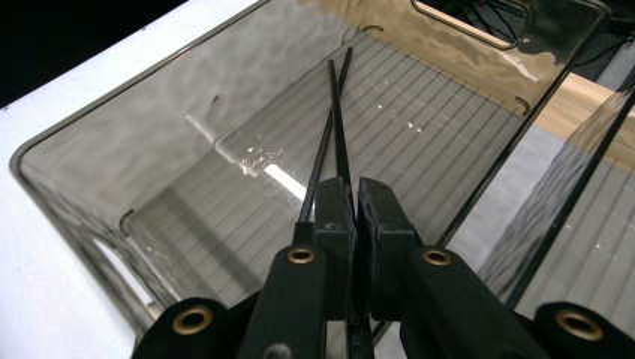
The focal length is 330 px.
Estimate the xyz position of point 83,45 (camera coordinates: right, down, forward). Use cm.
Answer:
(-24.8, -14.2, 34.2)

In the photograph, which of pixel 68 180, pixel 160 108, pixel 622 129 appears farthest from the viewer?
pixel 622 129

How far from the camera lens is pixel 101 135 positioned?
0.521 ft

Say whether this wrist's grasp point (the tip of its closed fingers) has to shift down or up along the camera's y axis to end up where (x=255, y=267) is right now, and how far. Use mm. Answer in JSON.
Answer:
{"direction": "down", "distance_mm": 43}

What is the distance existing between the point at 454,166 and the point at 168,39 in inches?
10.29

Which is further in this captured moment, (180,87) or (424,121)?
(424,121)

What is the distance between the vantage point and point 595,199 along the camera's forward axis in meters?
0.20

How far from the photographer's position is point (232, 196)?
0.21 metres

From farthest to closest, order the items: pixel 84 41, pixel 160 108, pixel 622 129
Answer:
1. pixel 84 41
2. pixel 622 129
3. pixel 160 108

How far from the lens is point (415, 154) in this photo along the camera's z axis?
0.22 m

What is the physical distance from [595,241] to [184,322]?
22.4 centimetres

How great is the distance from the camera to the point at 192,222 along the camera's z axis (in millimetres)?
200

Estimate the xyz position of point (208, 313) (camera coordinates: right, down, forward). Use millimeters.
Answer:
(-19, 24, 57)

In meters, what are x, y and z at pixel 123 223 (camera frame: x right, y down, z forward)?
(-0.119, 0.027, 0.200)

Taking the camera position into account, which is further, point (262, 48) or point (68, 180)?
point (262, 48)

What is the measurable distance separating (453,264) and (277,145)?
17.2 centimetres

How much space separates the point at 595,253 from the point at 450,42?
0.561 ft

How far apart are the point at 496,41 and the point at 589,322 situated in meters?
0.23

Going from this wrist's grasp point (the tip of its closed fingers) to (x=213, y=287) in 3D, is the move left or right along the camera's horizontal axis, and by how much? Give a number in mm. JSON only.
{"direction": "left", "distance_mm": 67}

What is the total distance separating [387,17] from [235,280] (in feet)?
0.76

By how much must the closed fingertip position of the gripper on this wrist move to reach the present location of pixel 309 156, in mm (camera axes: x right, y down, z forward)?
(-14, -22, 107)

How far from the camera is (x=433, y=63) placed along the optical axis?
0.26 meters

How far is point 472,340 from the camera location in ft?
0.16

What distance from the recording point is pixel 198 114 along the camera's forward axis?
198 millimetres

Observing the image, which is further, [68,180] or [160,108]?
[160,108]

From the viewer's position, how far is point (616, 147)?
209mm

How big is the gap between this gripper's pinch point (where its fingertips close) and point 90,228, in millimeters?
117
